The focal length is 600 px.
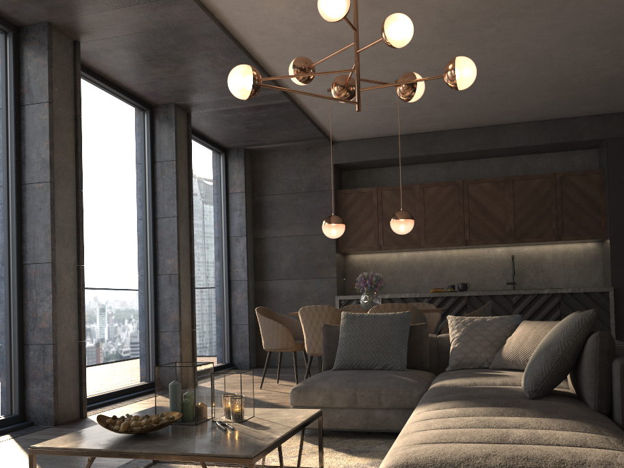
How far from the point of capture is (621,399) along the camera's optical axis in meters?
2.38

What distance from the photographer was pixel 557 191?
7575mm

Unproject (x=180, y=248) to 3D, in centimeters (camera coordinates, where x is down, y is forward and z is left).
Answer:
(16, 642, 140)

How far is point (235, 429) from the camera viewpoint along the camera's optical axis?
246 centimetres

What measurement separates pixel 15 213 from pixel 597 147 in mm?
6789

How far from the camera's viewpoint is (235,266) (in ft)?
26.8

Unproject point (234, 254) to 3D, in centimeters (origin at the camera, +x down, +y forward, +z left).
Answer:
(28, 818, 106)

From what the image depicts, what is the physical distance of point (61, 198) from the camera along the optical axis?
465 cm

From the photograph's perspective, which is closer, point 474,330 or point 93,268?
point 474,330

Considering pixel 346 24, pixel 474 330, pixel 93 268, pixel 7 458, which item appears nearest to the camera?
pixel 7 458

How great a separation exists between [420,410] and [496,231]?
5456 millimetres

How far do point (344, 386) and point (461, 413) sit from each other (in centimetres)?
129

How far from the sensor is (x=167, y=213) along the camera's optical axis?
6368 millimetres

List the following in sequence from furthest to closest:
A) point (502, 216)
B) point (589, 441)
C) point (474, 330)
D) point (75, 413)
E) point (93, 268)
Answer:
point (502, 216) → point (93, 268) → point (75, 413) → point (474, 330) → point (589, 441)

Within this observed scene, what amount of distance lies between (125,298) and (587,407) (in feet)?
14.6

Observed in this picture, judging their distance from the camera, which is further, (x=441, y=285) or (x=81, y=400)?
(x=441, y=285)

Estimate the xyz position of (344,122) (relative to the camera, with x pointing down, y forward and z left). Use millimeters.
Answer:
(-1351, 7466, -402)

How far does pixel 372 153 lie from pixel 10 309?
16.7 feet

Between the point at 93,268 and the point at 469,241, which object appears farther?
the point at 469,241

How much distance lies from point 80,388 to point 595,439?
3.93 metres

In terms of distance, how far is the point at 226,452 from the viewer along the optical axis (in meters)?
2.07

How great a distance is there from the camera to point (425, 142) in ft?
26.1

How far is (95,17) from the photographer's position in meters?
4.61
